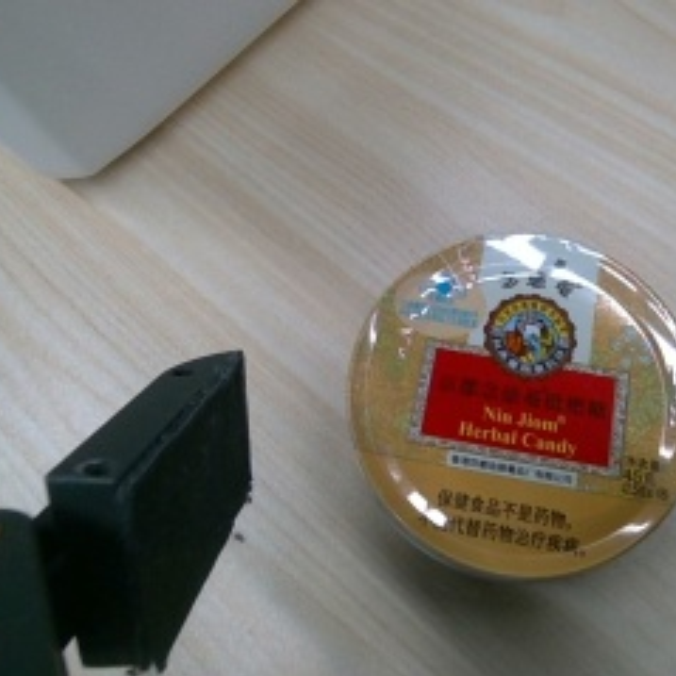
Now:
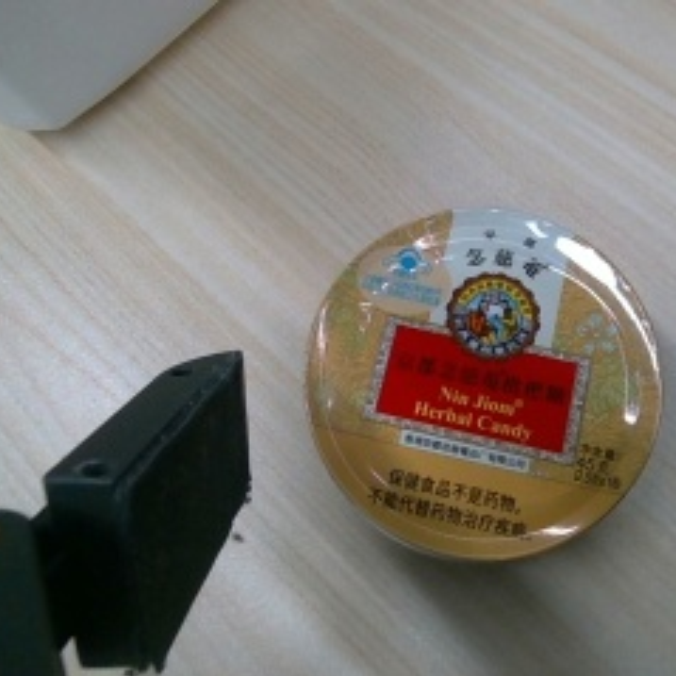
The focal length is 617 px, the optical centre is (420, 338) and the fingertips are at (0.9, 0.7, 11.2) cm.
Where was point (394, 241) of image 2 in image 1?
[429, 268]
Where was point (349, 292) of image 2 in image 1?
[387, 319]
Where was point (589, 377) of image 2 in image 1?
[629, 391]
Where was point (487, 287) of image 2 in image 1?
[523, 307]
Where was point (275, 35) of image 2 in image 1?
[295, 81]
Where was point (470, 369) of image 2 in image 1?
[512, 388]
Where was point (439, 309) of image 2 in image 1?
[477, 331]
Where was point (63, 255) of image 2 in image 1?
[96, 298]
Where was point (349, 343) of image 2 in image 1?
[390, 368]
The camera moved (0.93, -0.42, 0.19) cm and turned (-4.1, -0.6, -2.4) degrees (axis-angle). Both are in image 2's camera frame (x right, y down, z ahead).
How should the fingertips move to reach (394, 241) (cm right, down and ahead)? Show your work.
In image 1: (429, 268)
Lens distortion: small
Corrected for the turn = (429, 268) rotated by (4.1, 0.6, 2.4) degrees = (439, 223)
Shift in x = 439 - 394 = 45 px
Pixels from centre = 439 - 420 = 19 px
Depth = (focal length * move right - pixels from centre * move ahead) / shift = (617 * 0.93 - 19 * 0.19) / 45 = (573.81 - 3.61) / 45 = 570.2 / 45 = 12.7 cm
Right of the camera = (x - centre x) * depth / focal length = (394 - 420) * 12.7 / 617 = -0.5 cm
Down from the camera = (y - centre y) * depth / focal length = (241 - 338) * 12.7 / 617 = -2.0 cm
Offset = (right, down, depth) - fingertips = (-0.5, -2.0, 12.7) - (0.9, 0.7, 11.2) = (-1.4, -2.7, 1.5) cm
Between the fingers? no
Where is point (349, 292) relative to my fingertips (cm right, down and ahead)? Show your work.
In image 1: (387, 319)
Lens distortion: small
Corrected for the turn = (387, 319) rotated by (4.1, 0.6, 2.4) degrees = (395, 273)
Shift in x = 395 - 349 = 46 px
Pixels from centre = 395 - 420 = -25 px
Depth = (focal length * move right - pixels from centre * move ahead) / shift = (617 * 0.93 - (-25) * 0.19) / 46 = (573.81 - (-4.75)) / 46 = 578.56 / 46 = 12.6 cm
Right of the camera = (x - centre x) * depth / focal length = (349 - 420) * 12.6 / 617 = -1.4 cm
Down from the camera = (y - centre y) * depth / focal length = (292 - 338) * 12.6 / 617 = -0.9 cm
Offset = (right, down, depth) - fingertips = (-1.4, -0.9, 12.6) - (0.9, 0.7, 11.2) = (-2.3, -1.6, 1.4) cm
Between the fingers? no
